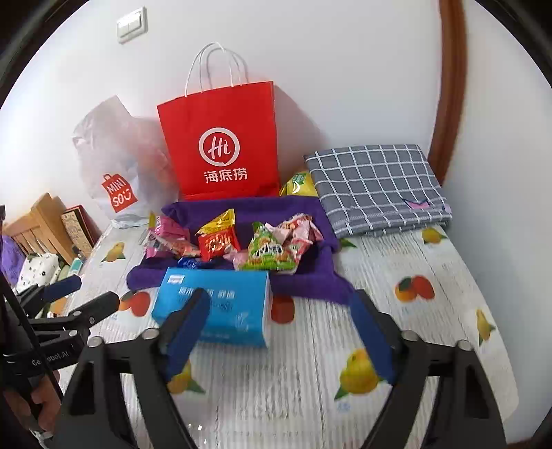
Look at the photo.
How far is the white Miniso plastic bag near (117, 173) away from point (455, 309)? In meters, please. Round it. 0.71 meters
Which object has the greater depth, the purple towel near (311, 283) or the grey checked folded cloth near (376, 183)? the grey checked folded cloth
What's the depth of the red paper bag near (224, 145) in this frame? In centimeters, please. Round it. 38 centimeters
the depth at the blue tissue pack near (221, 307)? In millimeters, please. 236 millimeters
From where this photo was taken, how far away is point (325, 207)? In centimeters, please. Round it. 40 centimeters
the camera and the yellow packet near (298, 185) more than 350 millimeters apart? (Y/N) Y
